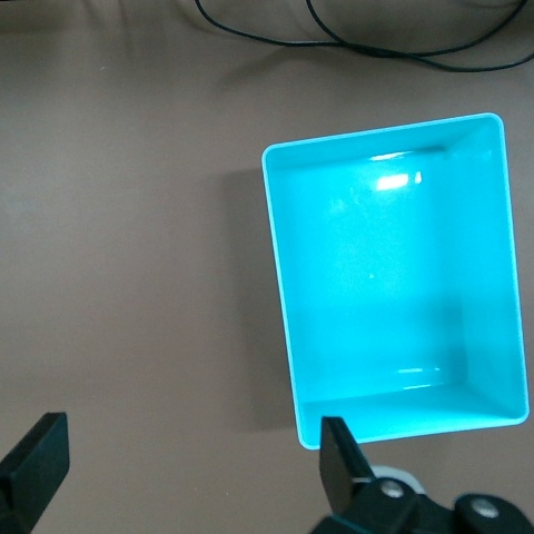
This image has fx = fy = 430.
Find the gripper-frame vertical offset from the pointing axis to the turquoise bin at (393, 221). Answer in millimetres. 74 millimetres up
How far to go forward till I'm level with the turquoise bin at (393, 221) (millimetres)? 378 millimetres
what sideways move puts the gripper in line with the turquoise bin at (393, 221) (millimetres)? 221 millimetres to the right
